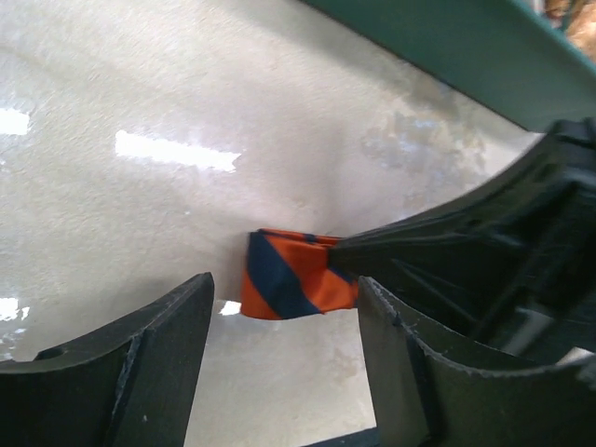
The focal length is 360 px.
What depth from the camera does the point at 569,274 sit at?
0.126 metres

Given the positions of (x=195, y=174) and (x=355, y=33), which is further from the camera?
(x=355, y=33)

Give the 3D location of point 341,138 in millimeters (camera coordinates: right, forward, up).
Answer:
(22, 218, 53)

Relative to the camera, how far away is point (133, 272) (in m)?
0.163

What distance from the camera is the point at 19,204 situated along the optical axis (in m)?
0.141

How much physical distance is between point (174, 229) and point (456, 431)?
144 mm

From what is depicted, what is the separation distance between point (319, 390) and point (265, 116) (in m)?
0.161

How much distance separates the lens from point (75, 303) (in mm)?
152

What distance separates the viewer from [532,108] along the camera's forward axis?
26.9cm

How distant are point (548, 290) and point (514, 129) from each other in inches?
8.95

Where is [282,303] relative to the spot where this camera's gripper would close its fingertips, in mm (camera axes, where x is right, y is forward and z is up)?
(-2, 23, -12)

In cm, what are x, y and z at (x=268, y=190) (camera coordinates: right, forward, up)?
(-1.9, 19.5, 1.9)

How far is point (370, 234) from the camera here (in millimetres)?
188

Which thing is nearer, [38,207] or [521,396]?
[521,396]

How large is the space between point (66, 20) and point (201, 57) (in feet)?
0.180

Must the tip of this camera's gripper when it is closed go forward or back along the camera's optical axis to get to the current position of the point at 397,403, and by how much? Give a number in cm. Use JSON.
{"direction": "back", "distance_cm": 5.6}

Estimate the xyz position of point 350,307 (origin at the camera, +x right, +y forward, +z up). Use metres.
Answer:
(0.026, 0.204, -0.046)

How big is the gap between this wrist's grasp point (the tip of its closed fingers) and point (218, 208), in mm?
59

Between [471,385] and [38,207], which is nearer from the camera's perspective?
[471,385]

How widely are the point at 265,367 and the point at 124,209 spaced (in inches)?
4.32

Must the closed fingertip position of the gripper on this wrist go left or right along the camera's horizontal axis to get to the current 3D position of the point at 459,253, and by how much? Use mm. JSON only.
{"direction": "right", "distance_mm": 74}

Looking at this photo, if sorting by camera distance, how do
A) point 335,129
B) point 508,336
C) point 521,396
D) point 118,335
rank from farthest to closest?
point 335,129, point 508,336, point 118,335, point 521,396

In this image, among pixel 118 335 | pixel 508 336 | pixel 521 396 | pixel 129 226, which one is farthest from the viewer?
pixel 129 226

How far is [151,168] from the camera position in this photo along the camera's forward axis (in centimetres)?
16.5

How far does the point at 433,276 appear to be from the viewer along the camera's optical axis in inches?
6.65

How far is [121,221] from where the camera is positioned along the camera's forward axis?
0.159 metres

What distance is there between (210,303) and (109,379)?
0.081 m
